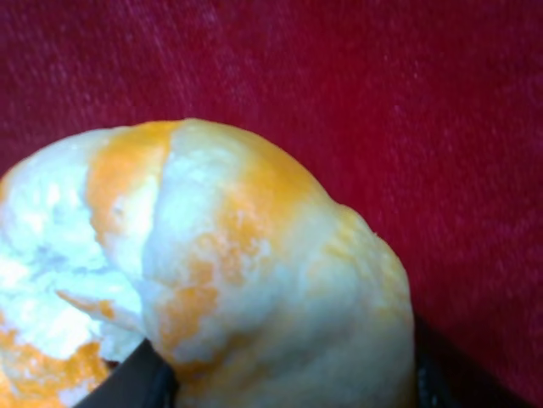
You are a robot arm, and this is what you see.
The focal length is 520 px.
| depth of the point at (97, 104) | 13.4 centimetres |
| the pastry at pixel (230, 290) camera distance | 8.0 centimetres |
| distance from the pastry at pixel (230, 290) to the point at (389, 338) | 2.9 centimetres |
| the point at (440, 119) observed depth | 14.0 centimetres |
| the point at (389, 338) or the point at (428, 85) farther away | The point at (428, 85) |
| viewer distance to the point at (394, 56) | 13.6 centimetres |
